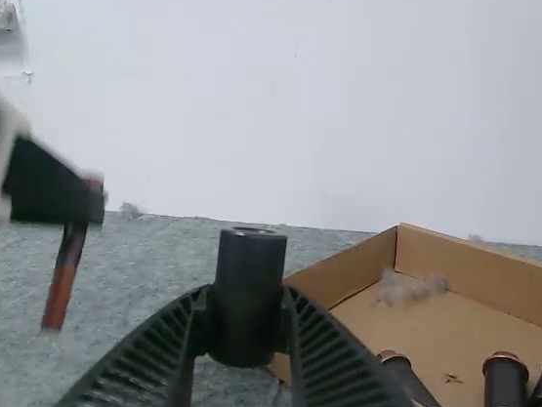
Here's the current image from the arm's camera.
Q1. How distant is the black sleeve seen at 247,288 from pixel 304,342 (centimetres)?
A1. 2.3 cm.

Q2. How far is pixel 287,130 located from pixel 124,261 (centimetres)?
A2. 19.8 cm.

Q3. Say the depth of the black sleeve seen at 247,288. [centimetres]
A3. 11.6 cm.

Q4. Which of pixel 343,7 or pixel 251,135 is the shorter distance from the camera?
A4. Pixel 343,7.

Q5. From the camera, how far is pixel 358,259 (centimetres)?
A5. 30.3 cm.

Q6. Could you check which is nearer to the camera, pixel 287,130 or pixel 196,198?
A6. Pixel 287,130.

